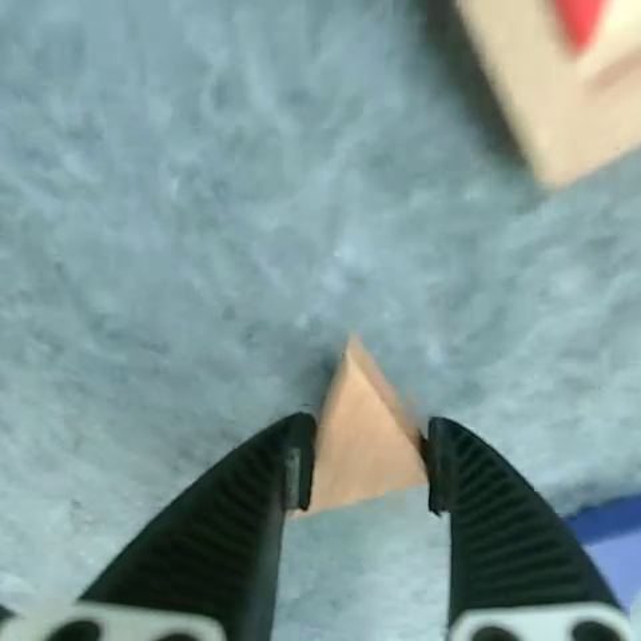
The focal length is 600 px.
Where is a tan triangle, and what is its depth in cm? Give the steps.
Pixel: (359, 441)
Edges: (318, 423), (420, 450)
Apparent size = √((420 − 318)² + (450 − 423)²) = 106 px
Actual size ≈ 2.0 cm
Distance from the camera = focal length × actual size ÷ apparent size = 600 × 2.0 ÷ 106 = 11.3 cm
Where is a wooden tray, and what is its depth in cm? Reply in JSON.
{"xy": [605, 127], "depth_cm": 8.3}
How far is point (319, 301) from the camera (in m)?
0.109
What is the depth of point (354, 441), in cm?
11.2
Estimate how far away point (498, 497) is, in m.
0.099
